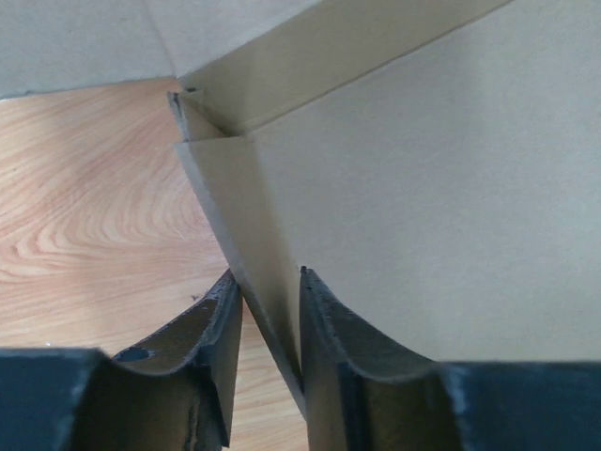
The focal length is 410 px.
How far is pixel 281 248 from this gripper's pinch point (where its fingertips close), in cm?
3.2

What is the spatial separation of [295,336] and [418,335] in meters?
0.075

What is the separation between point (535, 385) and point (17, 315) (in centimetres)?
22.5

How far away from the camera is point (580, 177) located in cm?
18.0

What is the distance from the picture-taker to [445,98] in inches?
6.84

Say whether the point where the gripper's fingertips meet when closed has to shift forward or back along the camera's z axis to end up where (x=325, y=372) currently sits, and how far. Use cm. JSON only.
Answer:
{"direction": "back", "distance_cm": 6.9}

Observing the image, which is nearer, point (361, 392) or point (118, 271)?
point (361, 392)

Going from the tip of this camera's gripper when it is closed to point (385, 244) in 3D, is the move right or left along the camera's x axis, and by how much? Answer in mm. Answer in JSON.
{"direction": "right", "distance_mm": 49}

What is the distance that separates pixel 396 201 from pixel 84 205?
14.2cm

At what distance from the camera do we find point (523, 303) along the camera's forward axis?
19.1cm

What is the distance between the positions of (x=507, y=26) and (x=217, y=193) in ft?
0.456

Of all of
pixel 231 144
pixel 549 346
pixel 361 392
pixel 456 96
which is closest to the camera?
pixel 361 392

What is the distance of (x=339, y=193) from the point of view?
0.181m

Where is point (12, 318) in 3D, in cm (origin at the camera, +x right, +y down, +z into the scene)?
(-14.3, 4.6, 19.0)

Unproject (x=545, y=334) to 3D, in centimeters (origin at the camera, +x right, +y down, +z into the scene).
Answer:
(11.3, 5.1, 19.3)

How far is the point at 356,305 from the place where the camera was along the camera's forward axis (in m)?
0.190

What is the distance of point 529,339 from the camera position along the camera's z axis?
0.636 feet

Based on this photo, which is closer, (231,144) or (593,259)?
(231,144)

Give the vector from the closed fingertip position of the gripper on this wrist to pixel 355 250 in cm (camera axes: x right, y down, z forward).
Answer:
(3.6, -0.8, 3.7)

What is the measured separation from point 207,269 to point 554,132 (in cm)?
16.2

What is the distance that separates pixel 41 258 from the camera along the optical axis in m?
0.185

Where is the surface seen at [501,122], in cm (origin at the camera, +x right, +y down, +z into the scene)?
(8.5, -4.3, 17.6)

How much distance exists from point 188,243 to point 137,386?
0.150m

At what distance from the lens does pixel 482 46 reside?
17.0cm

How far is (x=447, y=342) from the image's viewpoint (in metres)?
0.194

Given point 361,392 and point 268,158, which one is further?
point 268,158

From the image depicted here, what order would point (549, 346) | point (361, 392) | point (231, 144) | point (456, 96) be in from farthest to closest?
1. point (549, 346)
2. point (456, 96)
3. point (231, 144)
4. point (361, 392)
